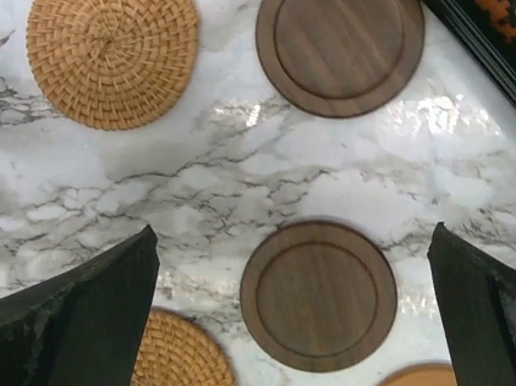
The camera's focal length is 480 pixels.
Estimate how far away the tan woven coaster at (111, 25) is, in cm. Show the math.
Actual span ≈ 9.8 cm
Edge pixels: (27, 39), (197, 39)
Span in pixels = 197 - 27 = 170 px
Distance from the camera = focal length × actual span / span in pixels = 480 × 9.8 / 170 = 27.7 cm
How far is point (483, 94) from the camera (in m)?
0.261
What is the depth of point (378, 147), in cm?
26.8
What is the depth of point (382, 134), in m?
0.267
